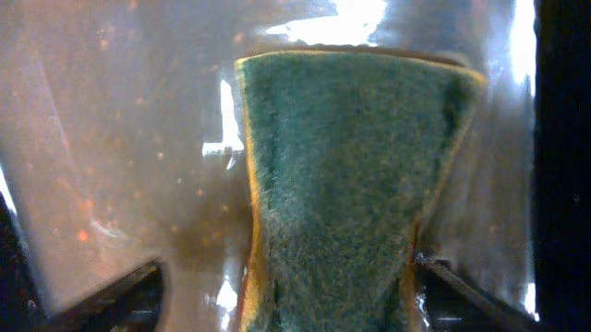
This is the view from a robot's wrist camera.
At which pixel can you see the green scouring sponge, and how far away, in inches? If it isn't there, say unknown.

(351, 166), 3.3 in

